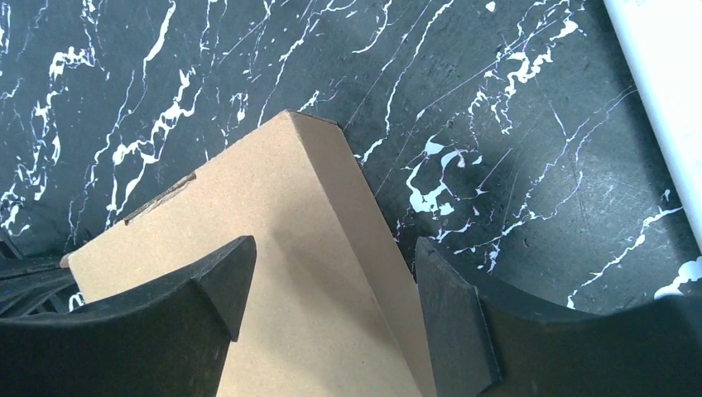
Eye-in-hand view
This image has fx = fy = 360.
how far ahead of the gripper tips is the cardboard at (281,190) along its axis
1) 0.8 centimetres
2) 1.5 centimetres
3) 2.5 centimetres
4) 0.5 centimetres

3)

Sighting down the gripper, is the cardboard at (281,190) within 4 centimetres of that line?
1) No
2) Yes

2)

